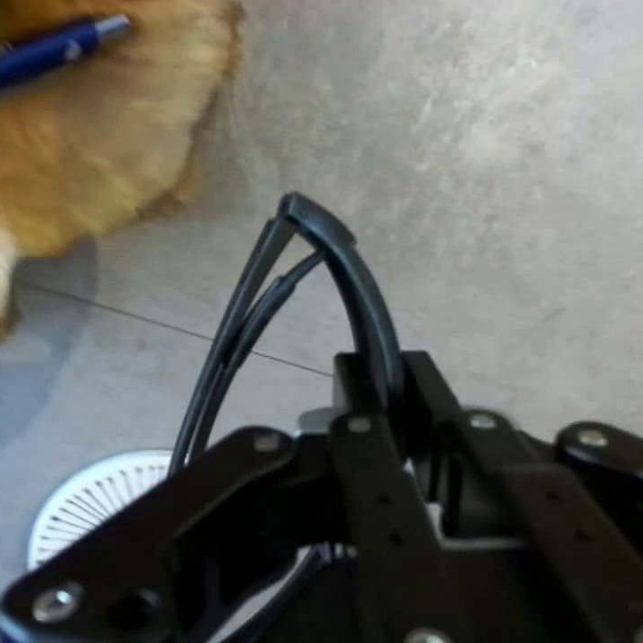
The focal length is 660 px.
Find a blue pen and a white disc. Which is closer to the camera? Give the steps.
Blue pen: pixel (6, 65), depth: about 19.3 cm
White disc: pixel (118, 479), depth: about 29.2 cm
Depths: 19.3 < 29.2
Closer to the camera: blue pen
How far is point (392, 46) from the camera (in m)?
0.261
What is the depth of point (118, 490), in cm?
29.4
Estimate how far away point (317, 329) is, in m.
0.299
